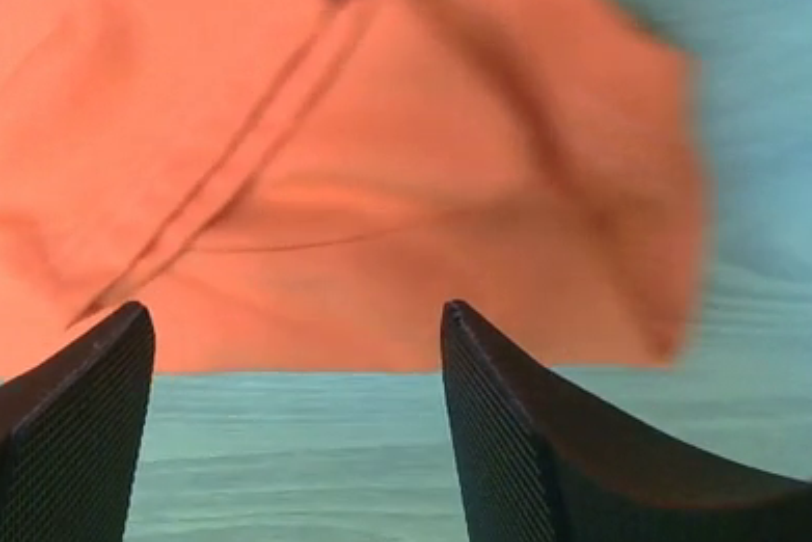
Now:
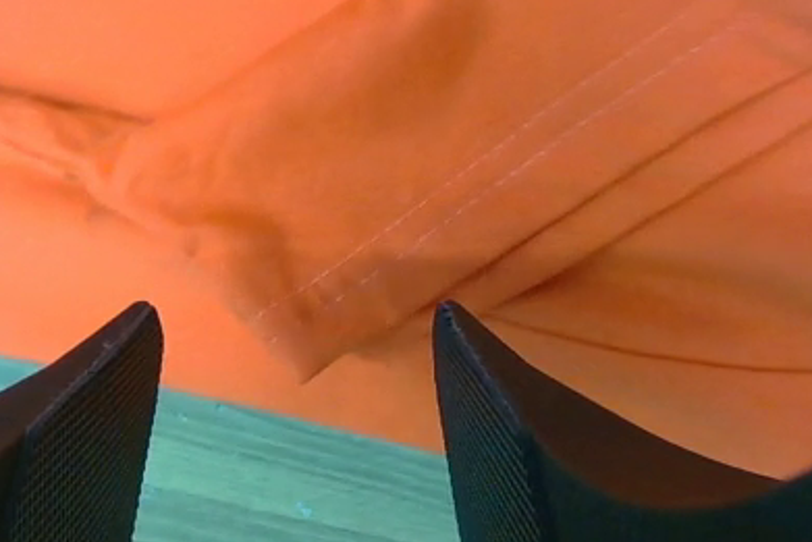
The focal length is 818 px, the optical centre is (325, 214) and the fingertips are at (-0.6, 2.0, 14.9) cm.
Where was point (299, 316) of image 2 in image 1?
[56, 283]
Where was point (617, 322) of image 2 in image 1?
[272, 230]
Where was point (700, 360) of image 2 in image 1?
[329, 241]
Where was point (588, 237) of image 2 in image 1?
[238, 172]
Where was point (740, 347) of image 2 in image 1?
[348, 225]
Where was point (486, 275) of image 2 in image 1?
[179, 216]
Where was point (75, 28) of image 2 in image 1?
out of view
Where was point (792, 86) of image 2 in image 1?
[321, 34]
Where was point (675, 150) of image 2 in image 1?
[276, 96]
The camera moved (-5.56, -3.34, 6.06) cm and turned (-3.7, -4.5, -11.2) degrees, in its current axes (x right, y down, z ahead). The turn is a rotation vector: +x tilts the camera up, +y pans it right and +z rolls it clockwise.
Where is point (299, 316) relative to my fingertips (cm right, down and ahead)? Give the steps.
Same point in image 1: (56, 283)
Lens distortion: small
Without the rotation = (56, 283) rotated by (3.7, 4.5, 11.2) degrees = (123, 183)
Parallax in x = 123 − 299 = -176 px
Pixels from centre = 123 − 325 = -202 px
Depth = (focal length × move right − pixels from centre × move ahead) ÷ parallax = (818 × (-5.56) − (-202) × 6.06) ÷ (-176) = (-4548.08 − (-1224.12)) ÷ (-176) = -3323.96 ÷ (-176) = 18.9 cm
Right of the camera = (x − centre x) × depth ÷ focal length = (299 − 325) × 18.9 ÷ 818 = -0.6 cm
Down from the camera = (y − centre y) × depth ÷ focal length = (316 − 214) × 18.9 ÷ 818 = 2.4 cm
From the fingertips = (right, down, depth) − fingertips = (-0.6, 2.4, 18.9) − (-0.6, 2.0, 14.9) = (0.0, 0.4, 4.0) cm
Between the fingers? no
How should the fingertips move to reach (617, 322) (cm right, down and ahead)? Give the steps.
Same point in image 1: (272, 230)
Lens distortion: small
Without the rotation = (272, 230) rotated by (3.7, 4.5, 11.2) degrees = (339, 173)
Parallax in x = 339 − 617 = -278 px
Pixels from centre = 339 − 325 = 14 px
Depth = (focal length × move right − pixels from centre × move ahead) ÷ parallax = (818 × (-5.56) − 14 × 6.06) ÷ (-278) = (-4548.08 − 84.84) ÷ (-278) = -4632.92 ÷ (-278) = 16.7 cm
Right of the camera = (x − centre x) × depth ÷ focal length = (617 − 325) × 16.7 ÷ 818 = 6.0 cm
Down from the camera = (y − centre y) × depth ÷ focal length = (322 − 214) × 16.7 ÷ 818 = 2.2 cm
From the fingertips = (right, down, depth) − fingertips = (6.0, 2.2, 16.7) − (-0.6, 2.0, 14.9) = (6.6, 0.2, 1.8) cm
Between the fingers? no
